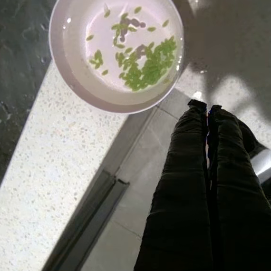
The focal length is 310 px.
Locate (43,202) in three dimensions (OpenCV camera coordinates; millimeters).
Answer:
(-114, 85, 407)

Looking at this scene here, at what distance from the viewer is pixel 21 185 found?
0.41m

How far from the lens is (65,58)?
30.1cm

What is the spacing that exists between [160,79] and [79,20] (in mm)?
92

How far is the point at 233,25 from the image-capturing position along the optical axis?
0.27m

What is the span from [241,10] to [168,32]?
0.07 meters

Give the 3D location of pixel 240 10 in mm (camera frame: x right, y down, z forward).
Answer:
(94, -111, 267)

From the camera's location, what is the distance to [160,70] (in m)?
0.29

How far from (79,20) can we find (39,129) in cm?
13.8

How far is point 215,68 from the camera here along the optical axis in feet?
0.96

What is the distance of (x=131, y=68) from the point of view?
0.996 feet

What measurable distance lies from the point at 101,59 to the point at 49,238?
0.831ft

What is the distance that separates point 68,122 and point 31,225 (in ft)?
0.54

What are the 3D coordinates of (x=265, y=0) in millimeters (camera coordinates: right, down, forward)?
(113, -118, 257)

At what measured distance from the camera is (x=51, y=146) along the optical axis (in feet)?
1.23

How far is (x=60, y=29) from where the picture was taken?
0.952 feet

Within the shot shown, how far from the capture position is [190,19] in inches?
11.14

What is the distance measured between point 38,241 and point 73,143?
0.16 metres
